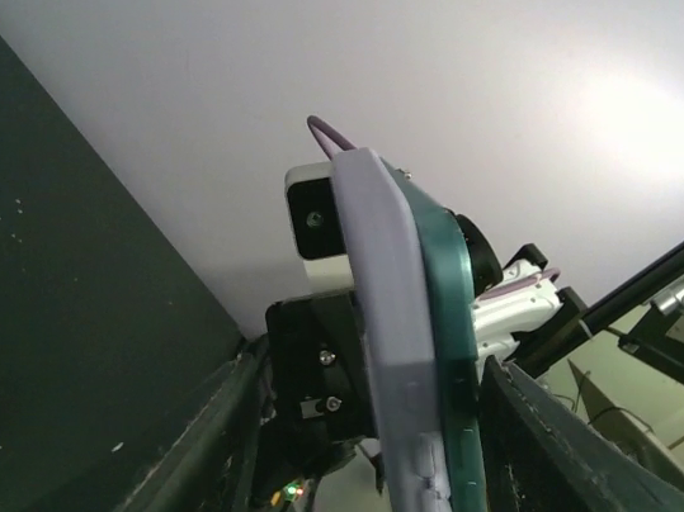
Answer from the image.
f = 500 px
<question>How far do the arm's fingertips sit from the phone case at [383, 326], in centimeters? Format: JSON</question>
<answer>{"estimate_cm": 1.6}</answer>
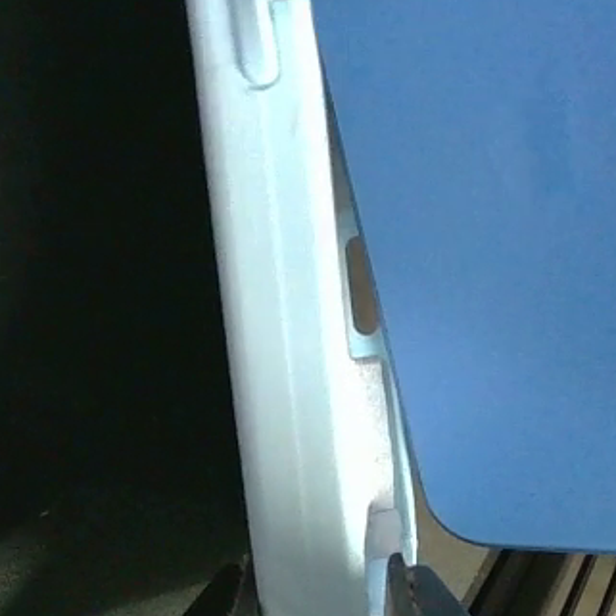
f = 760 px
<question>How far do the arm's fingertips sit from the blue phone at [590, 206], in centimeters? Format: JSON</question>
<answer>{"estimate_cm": 6.8}</answer>
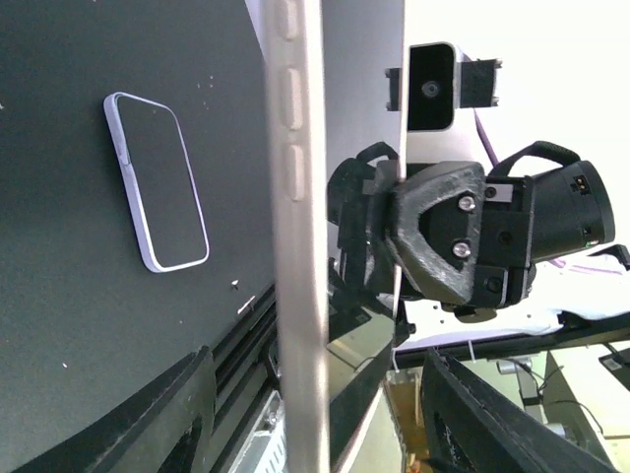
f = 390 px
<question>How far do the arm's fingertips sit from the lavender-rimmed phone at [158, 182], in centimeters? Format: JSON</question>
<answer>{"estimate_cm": 28.3}</answer>
